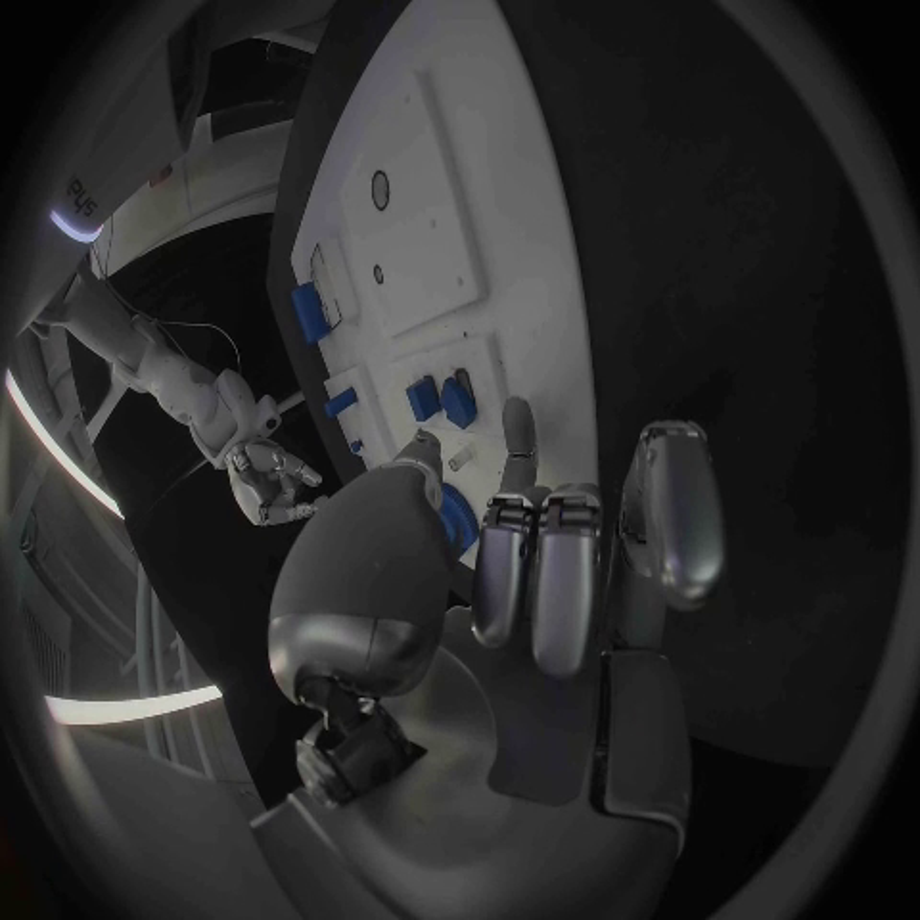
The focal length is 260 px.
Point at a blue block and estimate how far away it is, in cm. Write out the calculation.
Pixel: (459, 403)
Endpoints: (443, 390), (473, 420)
Span in pixels = sqrt((473 - 443)^2 + (420 - 390)^2) = 42 px
Actual span ≈ 2.5 cm
Depth = focal length * actual span / span in pixels = 260 * 2.5 / 42 = 15.5 cm
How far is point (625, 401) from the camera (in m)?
0.110
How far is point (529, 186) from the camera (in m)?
0.088
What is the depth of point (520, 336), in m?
0.129
